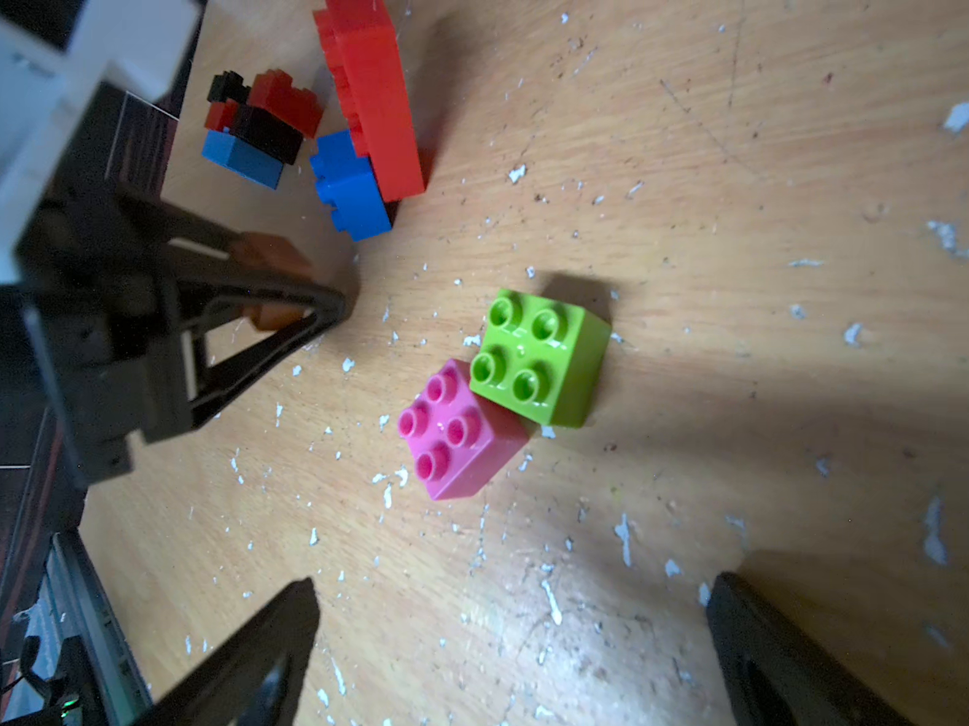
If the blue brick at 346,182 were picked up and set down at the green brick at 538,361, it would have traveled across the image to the right.
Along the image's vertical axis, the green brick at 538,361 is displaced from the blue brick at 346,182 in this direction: down.
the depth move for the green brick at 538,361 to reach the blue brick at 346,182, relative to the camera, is farther
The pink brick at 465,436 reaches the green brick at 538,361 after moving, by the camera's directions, 2.1cm to the right, 2.0cm up and 0.6cm back.
